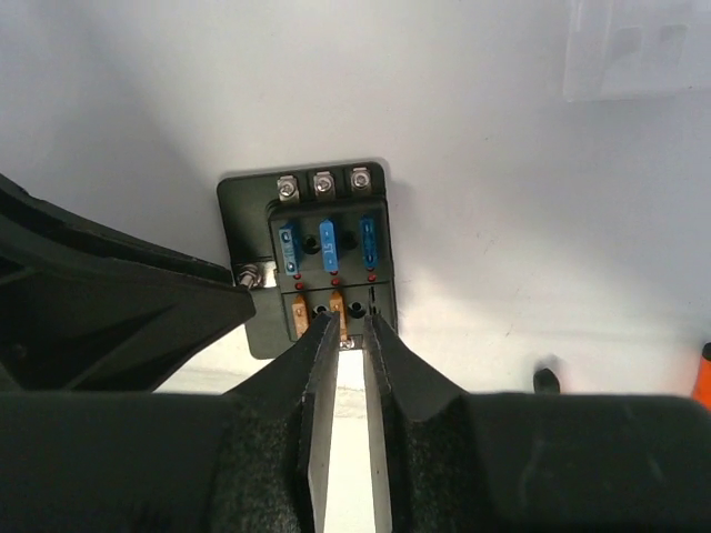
Input: Which is further into the scene, pixel (296, 369) or pixel (228, 70)?
Output: Between pixel (228, 70) and pixel (296, 369), the one that lies farther from the camera is pixel (228, 70).
Input: Would you say pixel (290, 305) or pixel (262, 502) is farther from the camera?
Output: As for pixel (290, 305) and pixel (262, 502), the farther away is pixel (290, 305).
Input: Quick one: depth of pixel (497, 130) (millimeters)?
Output: In camera coordinates, pixel (497, 130) has a depth of 179 mm.
Input: the depth at the fuse box at (322, 261) (millimeters)?
Output: The camera's distance to the fuse box at (322, 261) comes out to 173 mm.
Input: How far away from the viewer does pixel (650, 143) sit (millimeters)?
Output: Relative to the camera, pixel (650, 143) sits at a depth of 182 mm.
Input: From the camera, how far is pixel (73, 188) (millimeters)?
Output: The distance between the lens and pixel (73, 188) is 185 mm.
Input: Can you estimate how far the fuse box at (322, 261) is from pixel (262, 502) (millimeters)?
Output: The 3D distance between pixel (262, 502) and the fuse box at (322, 261) comes to 124 mm.
Input: distance from pixel (290, 305) to pixel (296, 369) (millimeters)?
Output: The distance from pixel (290, 305) to pixel (296, 369) is 92 mm.
